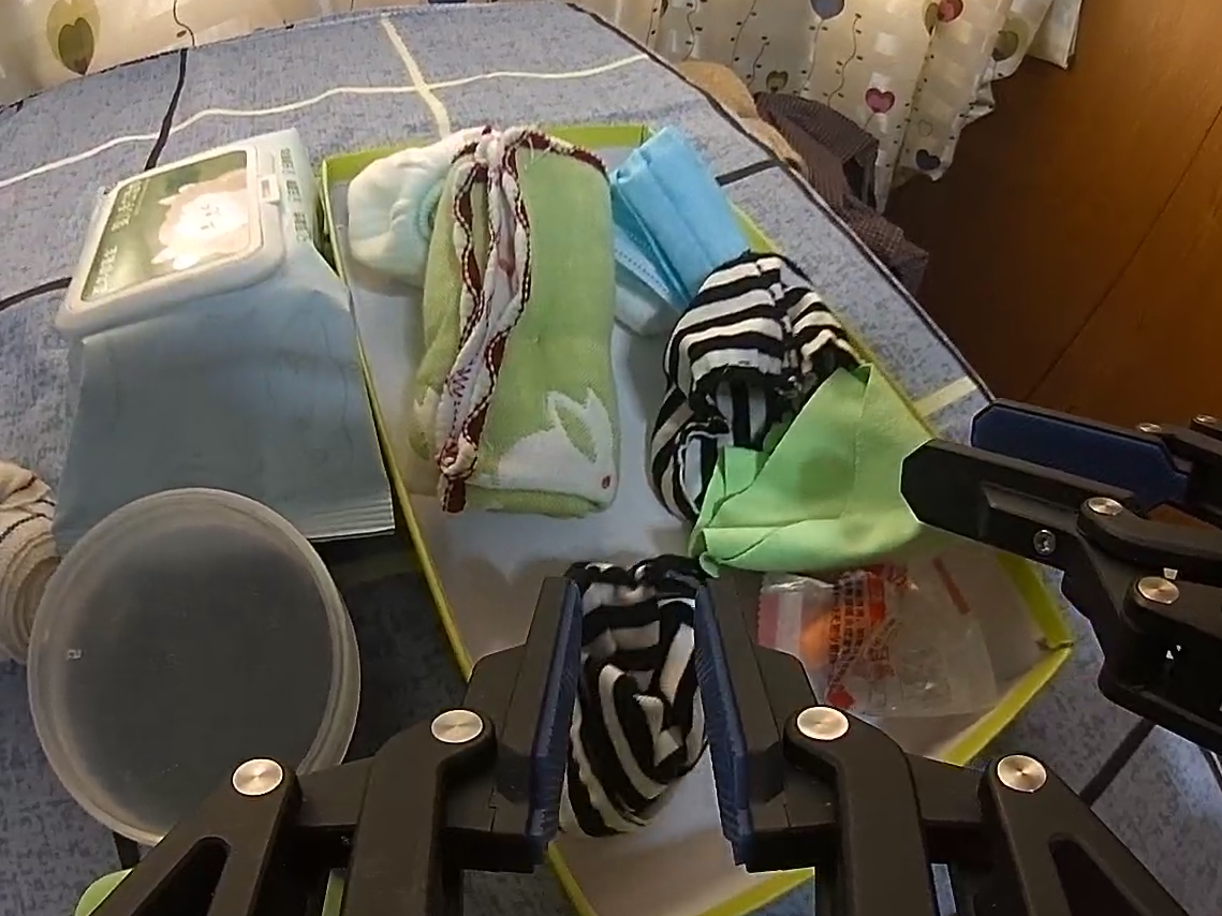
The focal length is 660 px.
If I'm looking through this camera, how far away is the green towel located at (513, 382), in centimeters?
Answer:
16.7
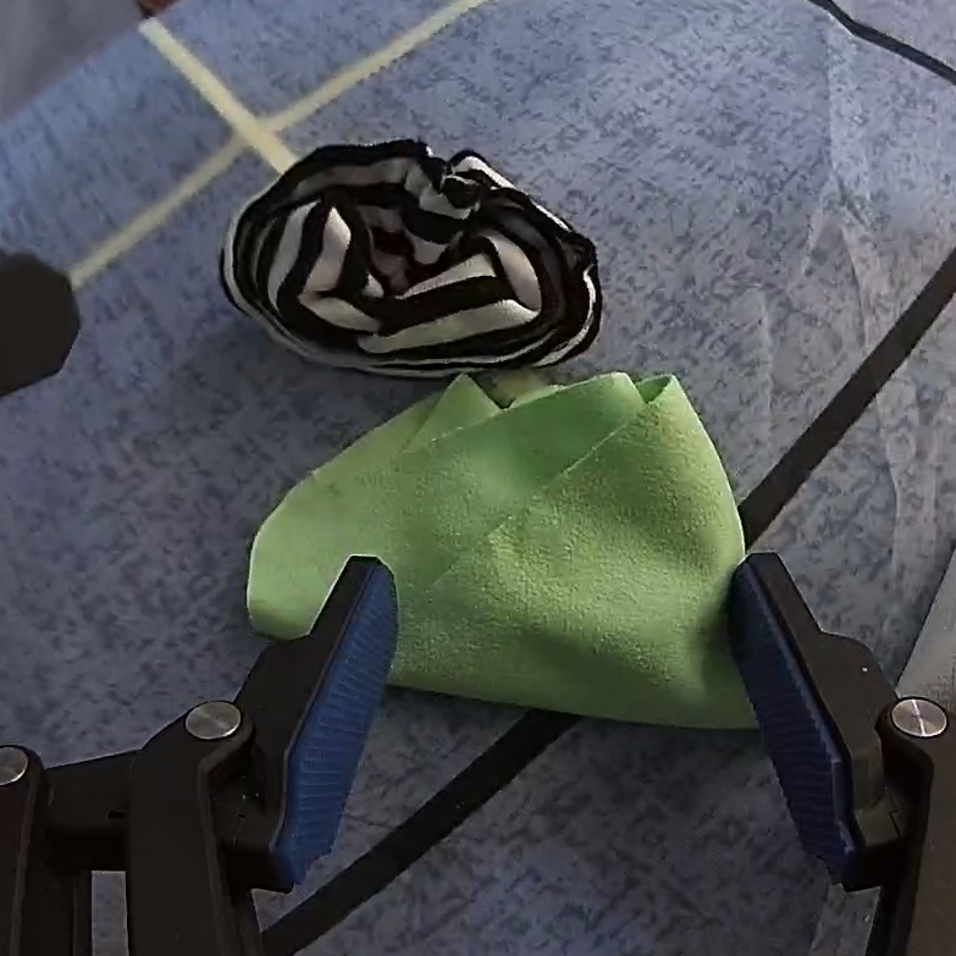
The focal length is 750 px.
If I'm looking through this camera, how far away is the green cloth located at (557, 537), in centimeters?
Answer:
11.7
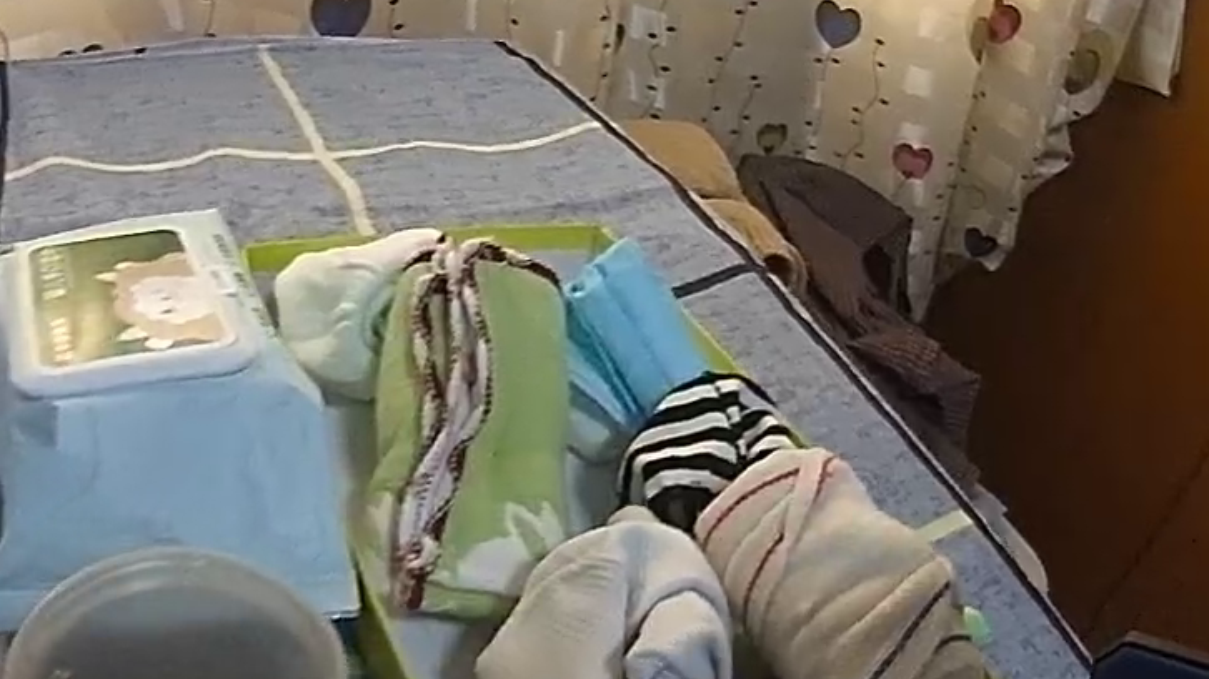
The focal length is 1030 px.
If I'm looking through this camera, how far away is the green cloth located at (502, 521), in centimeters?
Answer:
27.5
